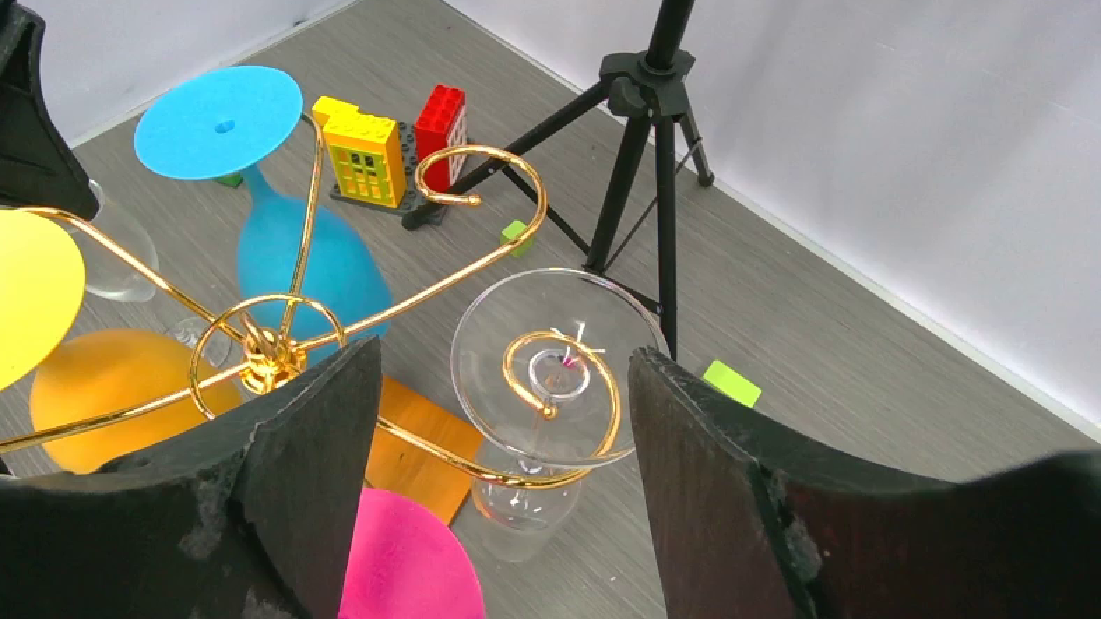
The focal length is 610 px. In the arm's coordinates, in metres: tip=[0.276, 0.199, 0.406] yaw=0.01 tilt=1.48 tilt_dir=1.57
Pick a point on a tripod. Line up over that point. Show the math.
Tripod: pixel (642, 77)
Spot straight below the gripper: (492, 433)
Offset right in the image ≈ 0.095 m
Offset up in the image ≈ 0.265 m
Image right, in the arm's axes = (cos(yaw), sin(yaw)) = (cos(0.01), sin(0.01)) = (1.000, 0.010)
Image up, in the arm's axes = (-sin(yaw), cos(yaw)) = (-0.010, 1.000)
Move = offset right × image right + offset up × image up = 0.095 × (1.000, 0.010) + 0.265 × (-0.010, 1.000) = (0.092, 0.266) m
New position = tip + move = (0.276, 0.199) + (0.092, 0.266) = (0.368, 0.465) m
Distance to move = √(0.092² + 0.266²) = 0.281 m
Lined up to begin with (within 0.02 m)? 0.281 ≥ 0.02, so no
